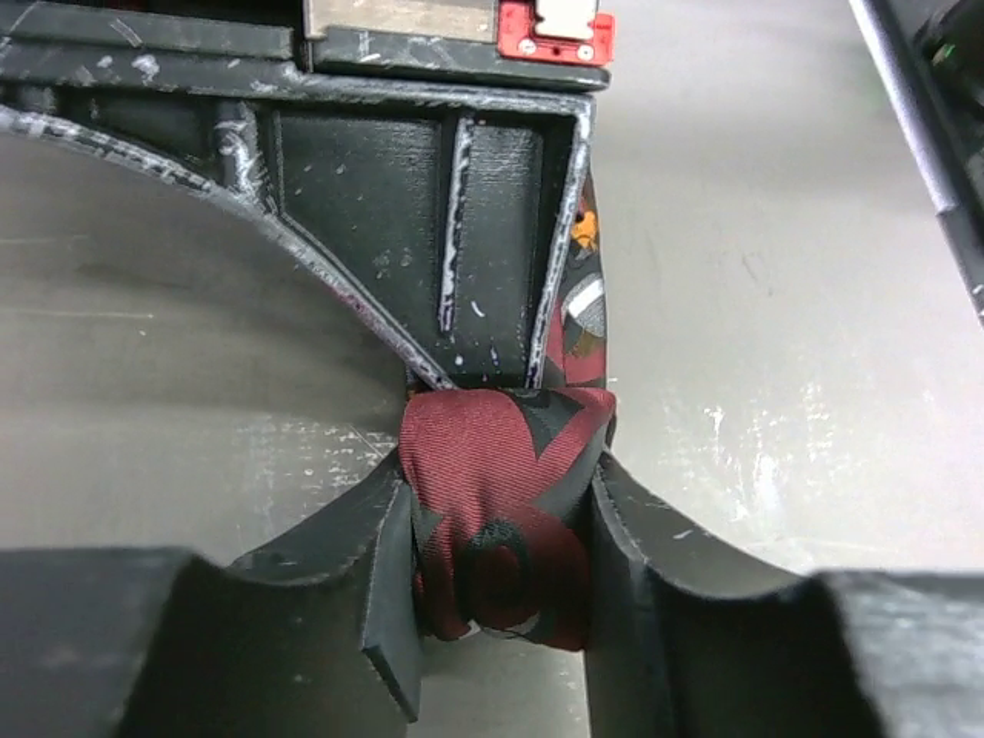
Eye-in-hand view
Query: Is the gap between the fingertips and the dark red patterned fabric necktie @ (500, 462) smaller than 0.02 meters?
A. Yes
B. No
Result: B
